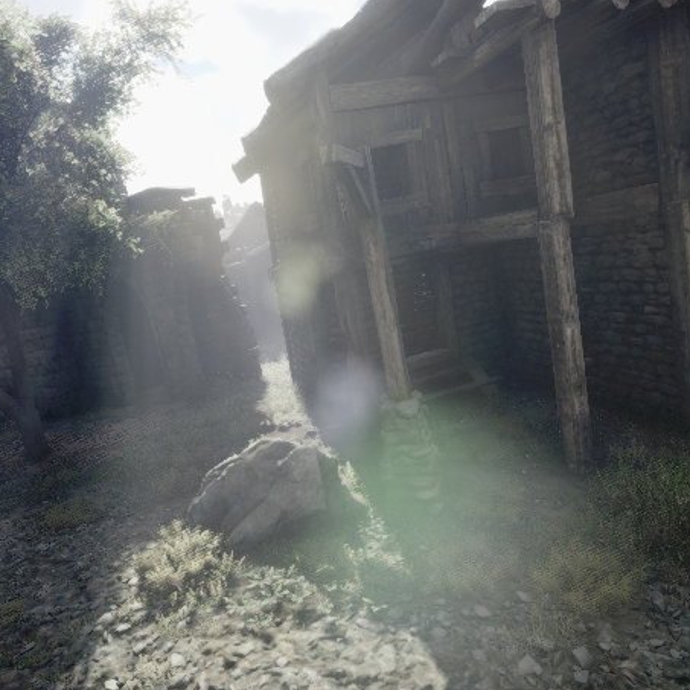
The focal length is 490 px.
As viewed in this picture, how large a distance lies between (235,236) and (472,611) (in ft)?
103

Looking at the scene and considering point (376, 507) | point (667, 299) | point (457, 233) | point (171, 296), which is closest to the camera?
point (376, 507)

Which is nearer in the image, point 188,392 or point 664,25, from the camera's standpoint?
point 664,25

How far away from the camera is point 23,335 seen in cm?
1577

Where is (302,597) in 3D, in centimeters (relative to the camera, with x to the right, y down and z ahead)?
(-49, 280, 546)

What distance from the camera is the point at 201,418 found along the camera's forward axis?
494 inches

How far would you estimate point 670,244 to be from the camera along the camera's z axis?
7.93 metres

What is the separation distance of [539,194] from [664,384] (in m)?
4.16

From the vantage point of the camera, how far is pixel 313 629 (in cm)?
513

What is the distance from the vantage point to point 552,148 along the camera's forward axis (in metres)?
6.98

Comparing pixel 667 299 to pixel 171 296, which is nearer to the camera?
pixel 667 299

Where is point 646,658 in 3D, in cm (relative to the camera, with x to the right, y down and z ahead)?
(261, 272, 446)

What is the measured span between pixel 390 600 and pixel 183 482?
4.80 m

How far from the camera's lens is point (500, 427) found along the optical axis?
31.3 feet

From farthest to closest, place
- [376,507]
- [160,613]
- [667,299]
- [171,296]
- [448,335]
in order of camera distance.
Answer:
1. [171,296]
2. [448,335]
3. [667,299]
4. [376,507]
5. [160,613]

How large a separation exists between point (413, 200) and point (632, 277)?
4.03 metres

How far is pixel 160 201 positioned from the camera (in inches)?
566

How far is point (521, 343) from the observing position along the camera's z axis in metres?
12.1

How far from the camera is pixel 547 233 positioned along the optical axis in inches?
286

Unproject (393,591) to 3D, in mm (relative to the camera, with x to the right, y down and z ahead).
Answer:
(539, 2801, 5650)

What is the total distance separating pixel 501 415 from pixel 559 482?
297cm

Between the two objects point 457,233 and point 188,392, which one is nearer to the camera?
point 457,233

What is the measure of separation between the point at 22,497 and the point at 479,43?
1125 centimetres
